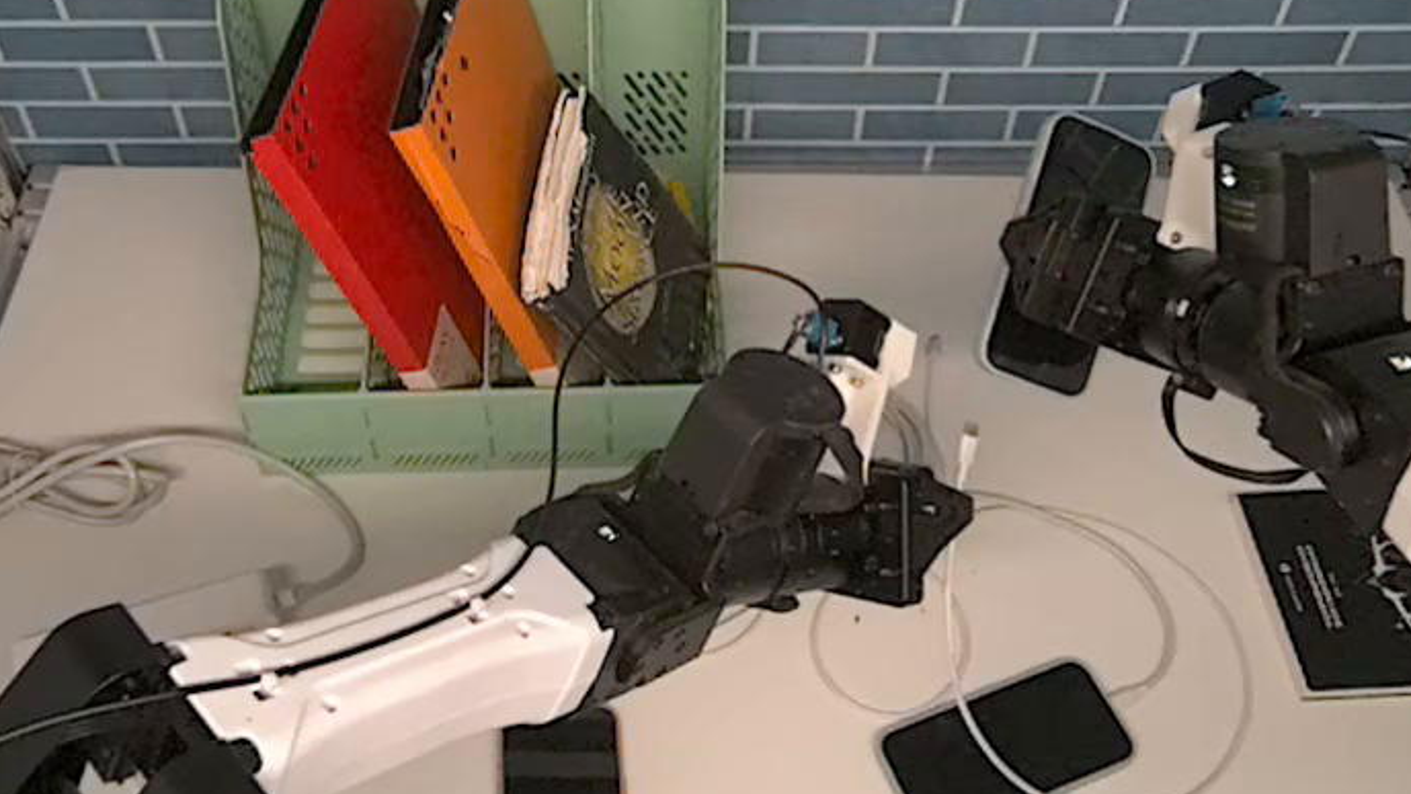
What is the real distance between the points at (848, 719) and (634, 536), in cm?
32.7
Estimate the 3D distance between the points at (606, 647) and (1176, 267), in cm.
32.4
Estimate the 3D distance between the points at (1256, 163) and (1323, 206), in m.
0.033
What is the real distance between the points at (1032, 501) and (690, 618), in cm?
46.5
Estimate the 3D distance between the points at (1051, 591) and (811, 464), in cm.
41.9
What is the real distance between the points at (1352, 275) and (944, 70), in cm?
60.8
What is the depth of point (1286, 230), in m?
0.620
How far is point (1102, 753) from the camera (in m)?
0.921
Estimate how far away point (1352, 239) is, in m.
0.607
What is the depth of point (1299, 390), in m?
0.596
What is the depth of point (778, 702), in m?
0.942
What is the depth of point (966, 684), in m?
0.951
